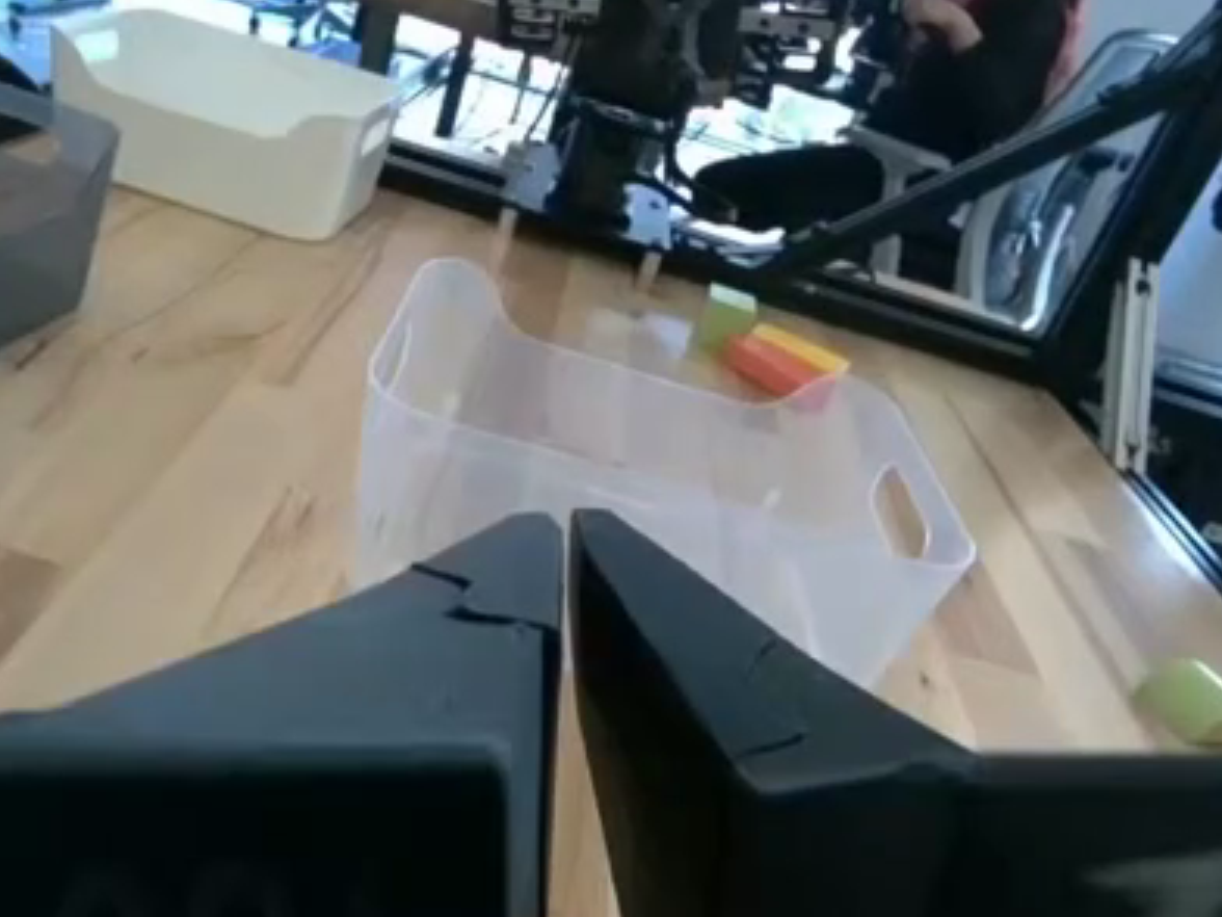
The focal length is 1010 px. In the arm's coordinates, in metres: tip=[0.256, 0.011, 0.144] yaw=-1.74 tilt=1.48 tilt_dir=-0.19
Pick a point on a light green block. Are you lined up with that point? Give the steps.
Light green block: pixel (1186, 693)
Where the gripper would land if lowered straight down: below the image
Gap right in the image: about 0.326 m
Gap up in the image: about 0.220 m
Image right, in the arm's axes = (cos(yaw), sin(yaw)) = (cos(-1.74), sin(-1.74)) = (-0.168, -0.986)
Image up, in the arm's axes = (-sin(yaw), cos(yaw)) = (0.986, -0.168)
Move = gap right * image right + gap up * image up = 0.326 * (-0.168, -0.986) + 0.220 * (0.986, -0.168) = (0.162, -0.358) m
Target = tip + move = (0.256, 0.011) + (0.162, -0.358) = (0.418, -0.347) m
Distance to move = sqrt(0.162^2 + (-0.358)^2) = 0.393 m
Lined up (within 0.02 m)? 0.393 >= 0.02, so no
